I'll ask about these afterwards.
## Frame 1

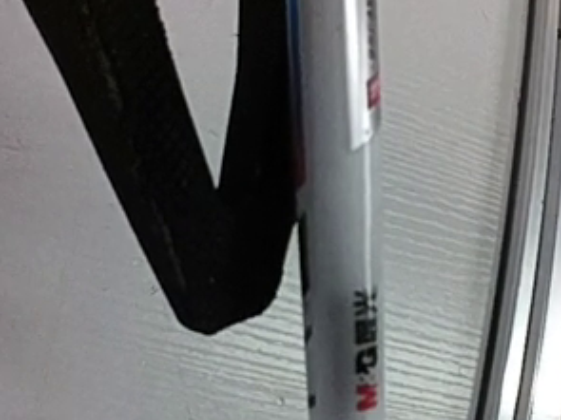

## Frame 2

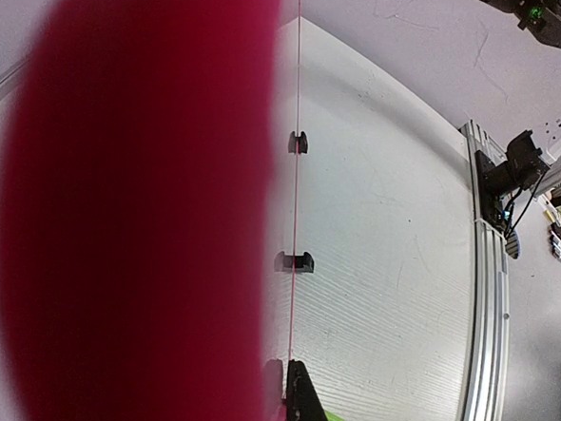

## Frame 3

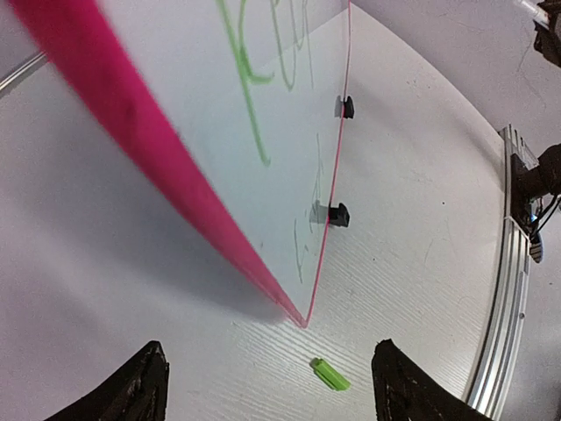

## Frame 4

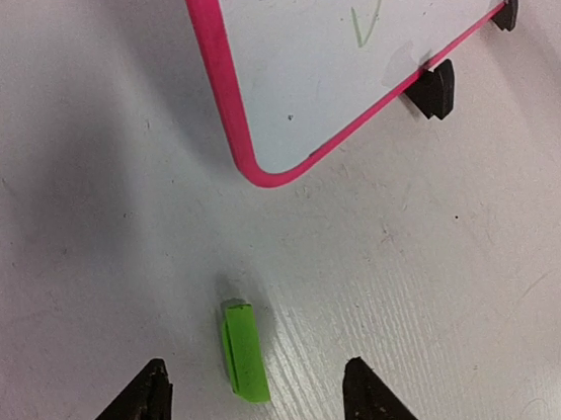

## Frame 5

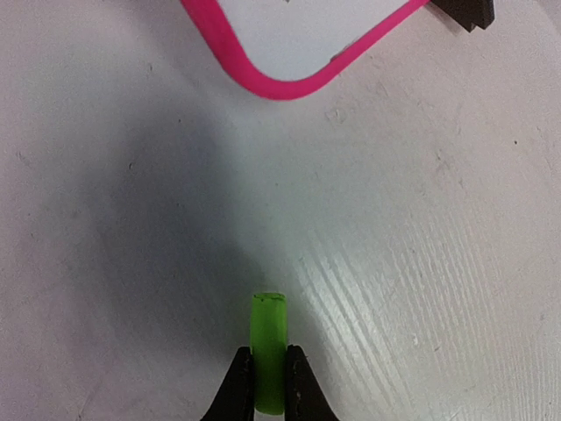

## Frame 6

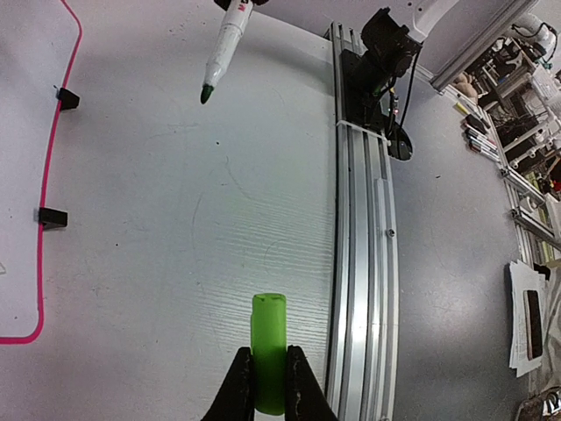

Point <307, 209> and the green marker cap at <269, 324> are twenty-nine centimetres apart.
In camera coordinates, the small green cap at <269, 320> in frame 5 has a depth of nine centimetres.
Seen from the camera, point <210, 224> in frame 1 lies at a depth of seven centimetres.
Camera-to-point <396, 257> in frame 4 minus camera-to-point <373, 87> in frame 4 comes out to three centimetres.
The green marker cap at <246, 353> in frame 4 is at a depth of thirteen centimetres.
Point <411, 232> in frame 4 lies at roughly seventeen centimetres from the camera.
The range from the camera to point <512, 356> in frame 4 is eighteen centimetres.
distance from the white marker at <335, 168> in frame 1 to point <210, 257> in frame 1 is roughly two centimetres
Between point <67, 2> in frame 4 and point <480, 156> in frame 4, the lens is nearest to point <67, 2> in frame 4.
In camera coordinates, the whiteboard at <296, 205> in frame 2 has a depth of thirty-seven centimetres.
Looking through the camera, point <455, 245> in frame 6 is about forty-three centimetres away.
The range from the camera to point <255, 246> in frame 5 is ten centimetres.
